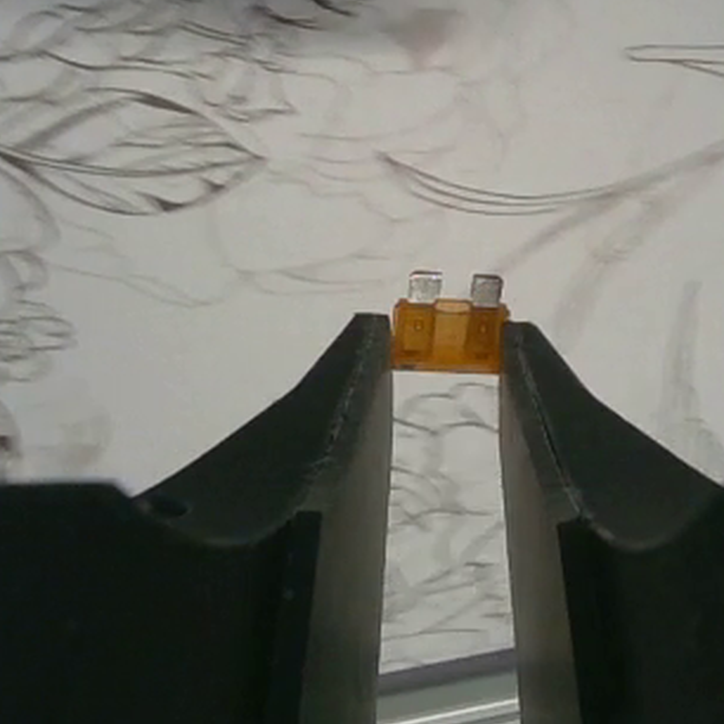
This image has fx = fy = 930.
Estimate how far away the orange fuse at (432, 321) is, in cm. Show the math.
True size ≈ 1.7 cm
Endpoints: (393, 320), (502, 325)
Size in pixels = sqrt((502 - 393)^2 + (325 - 320)^2) = 109 px
Depth = focal length * true size / size in pixels = 930 * 1.7 / 109 = 14.5 cm
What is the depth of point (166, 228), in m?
0.190
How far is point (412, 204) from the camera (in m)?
0.203
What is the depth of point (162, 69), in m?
0.171
